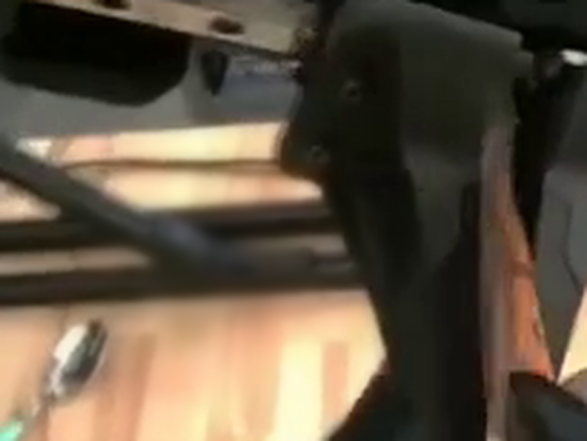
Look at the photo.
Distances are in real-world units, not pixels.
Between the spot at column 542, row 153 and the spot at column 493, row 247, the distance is 2.3 cm.
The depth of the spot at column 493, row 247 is 15.0 cm.
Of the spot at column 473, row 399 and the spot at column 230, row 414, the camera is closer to the spot at column 473, row 399.
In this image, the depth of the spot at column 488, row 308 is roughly 14.6 cm.
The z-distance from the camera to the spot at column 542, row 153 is 16.2 cm.
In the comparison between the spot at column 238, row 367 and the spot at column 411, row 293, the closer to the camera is the spot at column 411, row 293.
